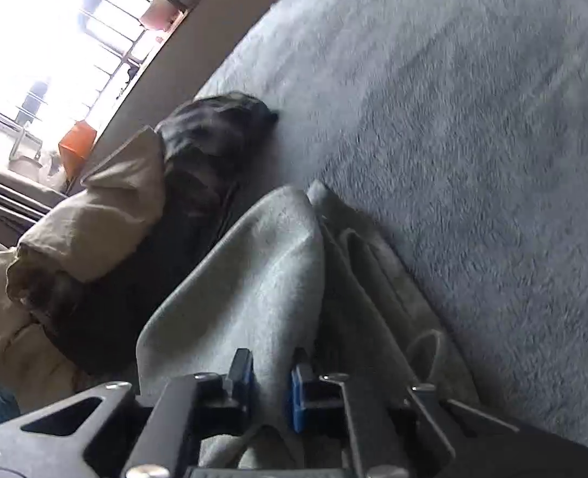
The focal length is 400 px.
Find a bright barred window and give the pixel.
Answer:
(42, 9)

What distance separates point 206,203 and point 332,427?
414 mm

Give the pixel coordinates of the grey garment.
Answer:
(255, 276)

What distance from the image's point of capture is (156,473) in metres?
0.06

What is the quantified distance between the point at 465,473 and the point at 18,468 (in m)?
0.08

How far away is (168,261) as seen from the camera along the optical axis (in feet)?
1.58

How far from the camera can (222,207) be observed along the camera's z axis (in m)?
0.49

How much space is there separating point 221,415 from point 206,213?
404 mm

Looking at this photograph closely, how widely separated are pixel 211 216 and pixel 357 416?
16.82 inches

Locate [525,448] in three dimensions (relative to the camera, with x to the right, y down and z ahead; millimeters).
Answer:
(42, 36, 57)

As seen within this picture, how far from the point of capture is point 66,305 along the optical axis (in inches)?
17.76

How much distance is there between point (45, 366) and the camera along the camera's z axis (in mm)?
511

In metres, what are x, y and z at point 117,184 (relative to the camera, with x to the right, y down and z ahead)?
(-0.220, -0.073, 0.473)

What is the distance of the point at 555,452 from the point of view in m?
0.06

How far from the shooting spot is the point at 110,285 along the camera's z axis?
1.525ft

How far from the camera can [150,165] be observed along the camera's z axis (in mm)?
486
